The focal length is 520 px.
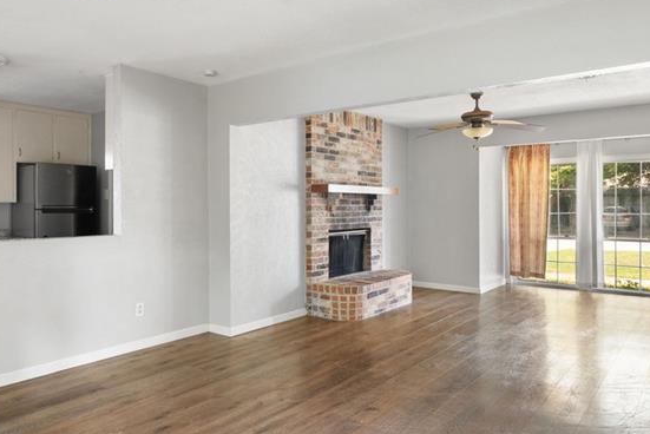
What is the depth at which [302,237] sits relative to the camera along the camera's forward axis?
6.00m

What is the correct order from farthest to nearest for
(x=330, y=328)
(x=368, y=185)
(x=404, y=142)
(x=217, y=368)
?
(x=404, y=142) > (x=368, y=185) > (x=330, y=328) > (x=217, y=368)

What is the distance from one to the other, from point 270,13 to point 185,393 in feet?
8.28

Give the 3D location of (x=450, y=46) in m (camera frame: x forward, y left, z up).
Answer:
(3.47, -0.80, 1.12)

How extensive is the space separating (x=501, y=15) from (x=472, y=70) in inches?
13.8

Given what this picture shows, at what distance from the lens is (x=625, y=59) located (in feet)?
9.59

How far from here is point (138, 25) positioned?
3.26 metres

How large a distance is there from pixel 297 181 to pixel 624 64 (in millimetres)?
3582

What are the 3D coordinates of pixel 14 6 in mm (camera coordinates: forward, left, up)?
(2852, 1852, 1256)

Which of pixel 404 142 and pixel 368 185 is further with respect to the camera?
pixel 404 142

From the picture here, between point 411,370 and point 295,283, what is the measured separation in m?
2.11

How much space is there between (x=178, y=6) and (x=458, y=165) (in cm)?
569

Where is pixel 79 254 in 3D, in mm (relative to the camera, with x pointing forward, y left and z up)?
(3975, 1978, -296)

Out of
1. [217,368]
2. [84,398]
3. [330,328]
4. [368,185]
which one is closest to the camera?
[84,398]

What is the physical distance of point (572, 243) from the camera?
7969 mm

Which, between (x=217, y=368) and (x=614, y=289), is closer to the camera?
(x=217, y=368)

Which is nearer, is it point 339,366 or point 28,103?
point 339,366

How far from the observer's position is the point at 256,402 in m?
3.32

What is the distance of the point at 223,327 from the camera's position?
16.4ft

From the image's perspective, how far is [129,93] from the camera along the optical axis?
426cm

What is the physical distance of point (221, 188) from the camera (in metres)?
4.98

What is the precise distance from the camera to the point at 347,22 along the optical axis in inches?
131

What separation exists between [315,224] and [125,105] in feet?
8.65
